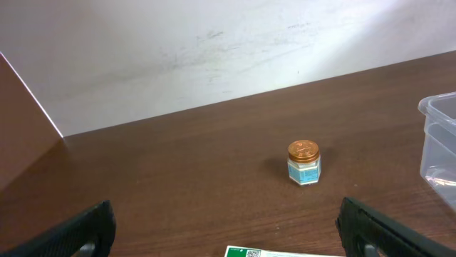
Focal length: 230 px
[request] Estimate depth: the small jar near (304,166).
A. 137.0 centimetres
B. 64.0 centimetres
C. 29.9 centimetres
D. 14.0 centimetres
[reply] C
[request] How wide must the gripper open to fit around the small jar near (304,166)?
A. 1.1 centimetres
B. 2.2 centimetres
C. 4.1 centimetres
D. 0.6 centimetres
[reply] C
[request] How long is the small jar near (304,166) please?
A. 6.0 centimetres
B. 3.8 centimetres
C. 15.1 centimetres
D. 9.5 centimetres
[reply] A
